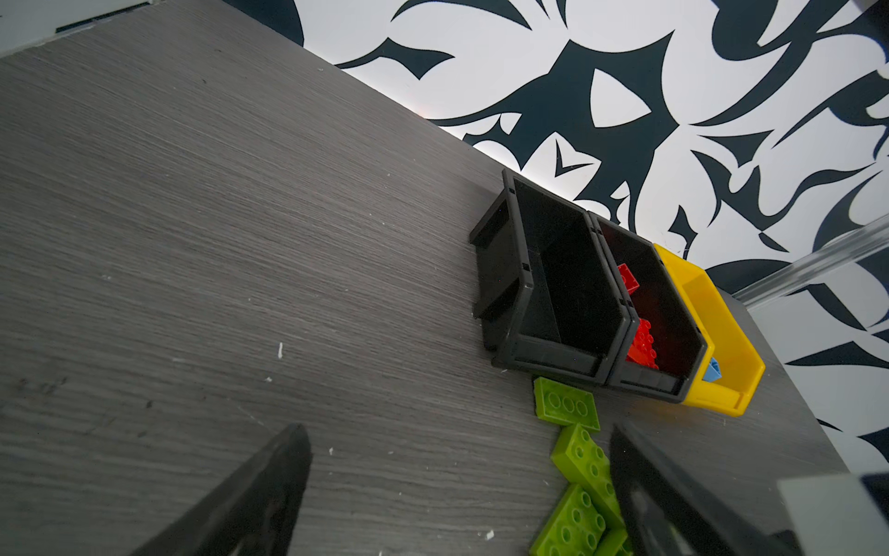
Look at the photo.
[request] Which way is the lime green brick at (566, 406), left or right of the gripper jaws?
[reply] right
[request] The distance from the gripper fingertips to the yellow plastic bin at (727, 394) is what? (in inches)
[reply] 17.2 inches
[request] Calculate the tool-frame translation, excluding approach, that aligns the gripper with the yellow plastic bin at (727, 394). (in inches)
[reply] right by 12.9 inches, then down by 8.2 inches
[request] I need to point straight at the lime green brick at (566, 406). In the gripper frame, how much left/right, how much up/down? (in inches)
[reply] right by 4.2 inches, then down by 5.8 inches
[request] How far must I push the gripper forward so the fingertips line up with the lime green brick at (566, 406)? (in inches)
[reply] 5.5 inches
